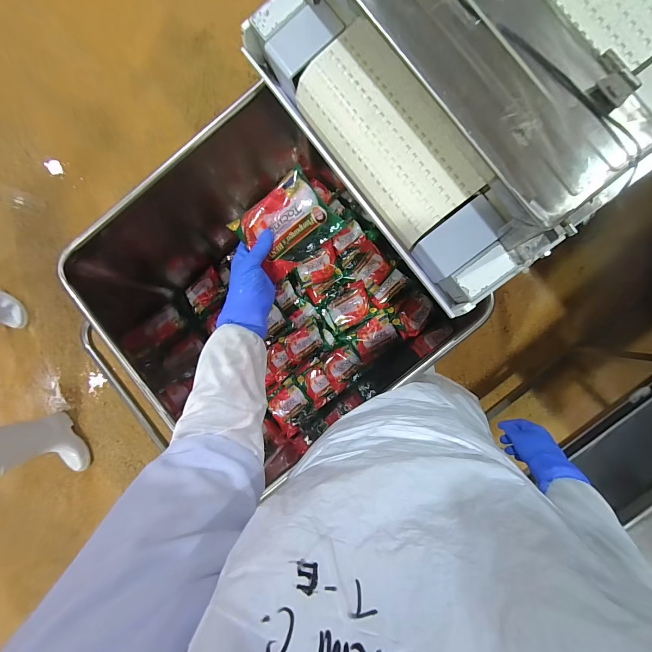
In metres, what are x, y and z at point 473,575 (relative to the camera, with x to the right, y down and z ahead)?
(0.072, 0.121, 0.151)

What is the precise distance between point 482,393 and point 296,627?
126.7 centimetres

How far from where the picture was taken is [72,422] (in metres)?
1.457

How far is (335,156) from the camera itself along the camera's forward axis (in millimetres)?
508

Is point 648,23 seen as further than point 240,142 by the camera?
No

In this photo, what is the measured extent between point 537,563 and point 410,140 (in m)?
0.481

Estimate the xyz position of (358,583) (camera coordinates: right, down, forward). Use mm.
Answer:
(17, 128, 156)

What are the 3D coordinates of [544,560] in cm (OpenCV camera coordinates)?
(11.4, 12.2, 16.1)

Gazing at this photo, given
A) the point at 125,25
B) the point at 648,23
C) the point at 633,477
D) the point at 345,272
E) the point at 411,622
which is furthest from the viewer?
the point at 125,25

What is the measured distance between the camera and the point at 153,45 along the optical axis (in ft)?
4.713

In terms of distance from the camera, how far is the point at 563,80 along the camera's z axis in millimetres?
334

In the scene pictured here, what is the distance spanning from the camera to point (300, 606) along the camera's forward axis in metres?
0.140

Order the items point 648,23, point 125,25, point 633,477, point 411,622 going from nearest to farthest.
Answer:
1. point 411,622
2. point 648,23
3. point 633,477
4. point 125,25

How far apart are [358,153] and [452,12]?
0.580 ft

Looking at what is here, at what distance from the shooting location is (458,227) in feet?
1.467

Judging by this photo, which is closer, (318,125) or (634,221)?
(318,125)

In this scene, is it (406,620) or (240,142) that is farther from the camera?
(240,142)

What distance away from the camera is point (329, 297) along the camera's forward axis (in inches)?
40.58

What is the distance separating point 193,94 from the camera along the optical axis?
141.8 centimetres

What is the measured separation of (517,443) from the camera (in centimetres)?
54.3

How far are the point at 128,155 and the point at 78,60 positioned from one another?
51.7cm

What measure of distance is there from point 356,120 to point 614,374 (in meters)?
1.249

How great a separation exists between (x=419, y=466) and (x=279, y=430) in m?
0.862
